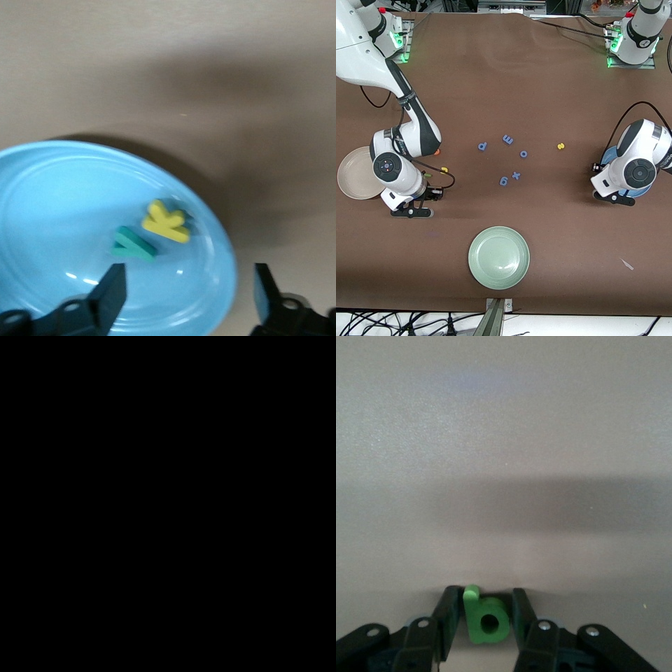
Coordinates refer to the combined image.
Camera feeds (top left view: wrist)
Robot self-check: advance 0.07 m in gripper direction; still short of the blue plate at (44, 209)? No.
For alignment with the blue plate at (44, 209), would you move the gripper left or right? Left.
